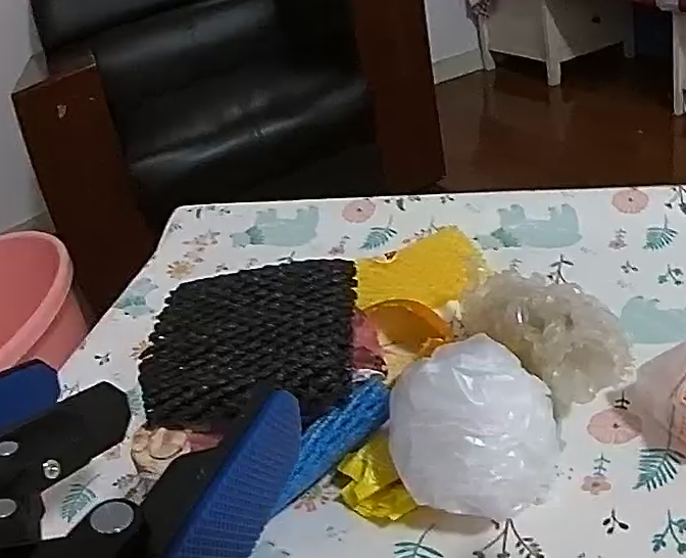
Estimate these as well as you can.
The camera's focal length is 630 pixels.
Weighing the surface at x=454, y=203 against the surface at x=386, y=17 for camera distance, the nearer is the surface at x=454, y=203.
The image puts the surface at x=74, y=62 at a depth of 117 cm.
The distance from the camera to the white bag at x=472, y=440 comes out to 20 cm.
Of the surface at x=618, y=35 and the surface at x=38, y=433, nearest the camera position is the surface at x=38, y=433.
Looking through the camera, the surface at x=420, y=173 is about 149 cm away.
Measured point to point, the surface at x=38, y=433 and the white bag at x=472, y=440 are 13 cm apart.
